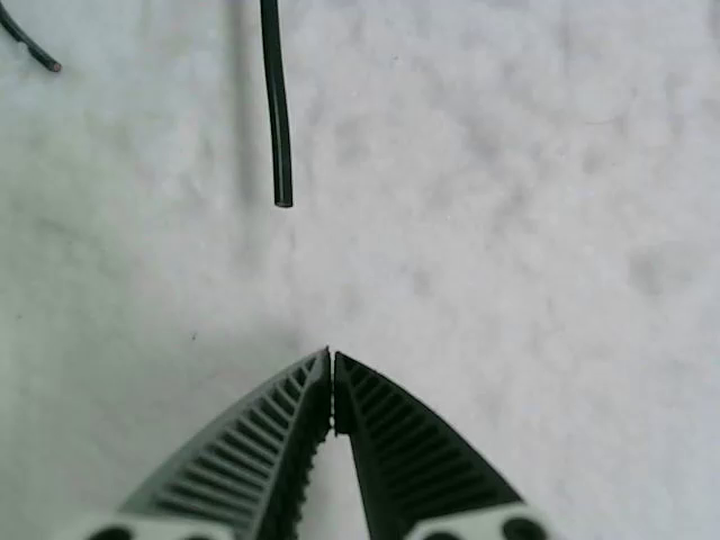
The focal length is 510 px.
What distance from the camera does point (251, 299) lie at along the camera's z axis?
13.9cm

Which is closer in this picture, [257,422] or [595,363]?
[257,422]

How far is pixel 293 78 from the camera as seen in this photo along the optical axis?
0.14 m

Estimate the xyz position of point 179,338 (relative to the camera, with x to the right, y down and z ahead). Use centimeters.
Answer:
(-4.7, 2.0, 13.9)

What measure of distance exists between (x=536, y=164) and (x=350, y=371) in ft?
0.25

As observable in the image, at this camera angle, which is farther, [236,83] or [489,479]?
[236,83]

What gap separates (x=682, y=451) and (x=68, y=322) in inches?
6.58

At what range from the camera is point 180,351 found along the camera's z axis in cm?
13.9

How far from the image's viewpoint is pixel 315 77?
143 mm

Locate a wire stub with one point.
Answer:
[272,101]

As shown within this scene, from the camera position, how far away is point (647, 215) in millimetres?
136

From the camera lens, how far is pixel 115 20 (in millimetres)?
148

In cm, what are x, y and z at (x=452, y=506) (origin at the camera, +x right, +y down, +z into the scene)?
(1.6, 3.8, 8.1)

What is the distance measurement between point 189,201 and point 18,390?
69 mm

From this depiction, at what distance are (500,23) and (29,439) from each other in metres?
0.17

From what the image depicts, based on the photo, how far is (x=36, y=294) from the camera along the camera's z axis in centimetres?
14.2

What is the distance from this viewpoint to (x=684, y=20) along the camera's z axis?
0.462ft
